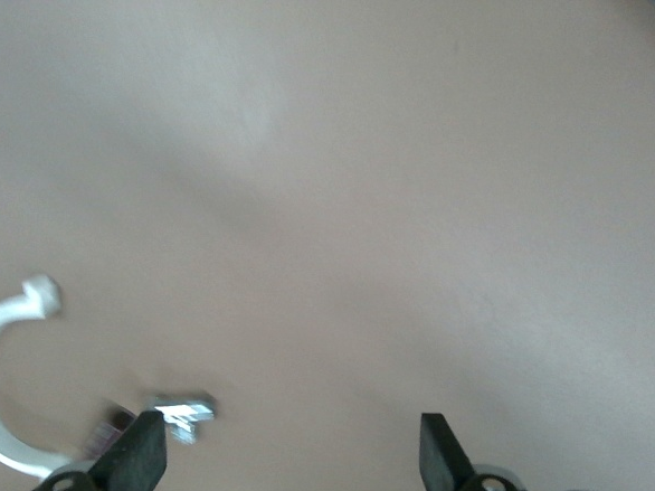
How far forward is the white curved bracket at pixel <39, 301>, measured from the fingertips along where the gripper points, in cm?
~21.4 centimeters

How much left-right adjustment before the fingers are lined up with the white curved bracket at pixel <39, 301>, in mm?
235 millimeters to the left

